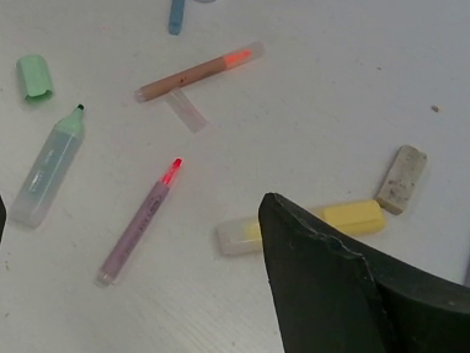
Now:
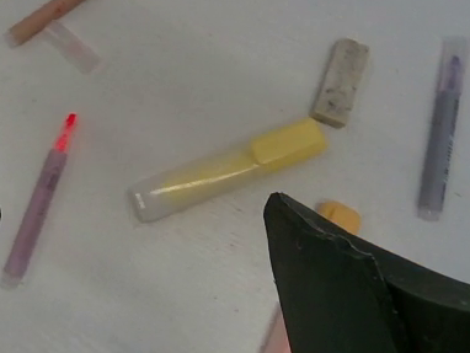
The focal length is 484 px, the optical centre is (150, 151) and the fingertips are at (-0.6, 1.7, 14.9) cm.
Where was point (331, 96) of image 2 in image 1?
[393, 187]
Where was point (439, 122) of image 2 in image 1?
out of view
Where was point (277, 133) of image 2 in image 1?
[345, 205]
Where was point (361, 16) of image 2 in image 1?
[422, 133]
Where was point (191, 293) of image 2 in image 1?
[255, 324]
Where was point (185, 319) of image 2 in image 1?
[247, 345]
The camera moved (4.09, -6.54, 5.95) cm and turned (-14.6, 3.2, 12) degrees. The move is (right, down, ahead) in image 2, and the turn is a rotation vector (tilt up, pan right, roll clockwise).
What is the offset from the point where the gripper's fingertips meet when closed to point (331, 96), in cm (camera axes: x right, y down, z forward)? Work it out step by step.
In image 1: (393, 187)
Lens distortion: small
Without the rotation = (393, 187) rotated by (14.6, -3.2, -12) degrees = (355, 15)
Shift in y = 15 - 96 = -81 px
Pixels from centre = 15 - 151 = -136 px
Depth = (focal length * move down - pixels from centre * move ahead) / shift = (484 * (-6.54) - (-136) * 5.95) / (-81) = (-3165.36 - (-809.2)) / (-81) = -2356.16 / (-81) = 29.1 cm
Right of the camera = (x - centre x) * depth / focal length = (331 - 150) * 29.1 / 484 = 10.9 cm
Down from the camera = (y - centre y) * depth / focal length = (96 - 151) * 29.1 / 484 = -3.3 cm
From the fingertips = (right, down, depth) - fingertips = (10.9, -3.3, 29.1) - (-0.6, 1.7, 14.9) = (11.5, -5.0, 14.2) cm
Between the fingers? no
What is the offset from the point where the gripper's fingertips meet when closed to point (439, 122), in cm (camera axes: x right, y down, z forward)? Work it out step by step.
In image 1: out of view, so can't triangulate
Depth ≈ 28.9 cm
Right of the camera ≈ 17.5 cm
Down from the camera ≈ -1.8 cm
From the fingertips = (right, down, depth) - fingertips = (17.5, -1.8, 28.9) - (-0.6, 1.7, 14.9) = (18.1, -3.5, 14.0) cm
Between the fingers? no
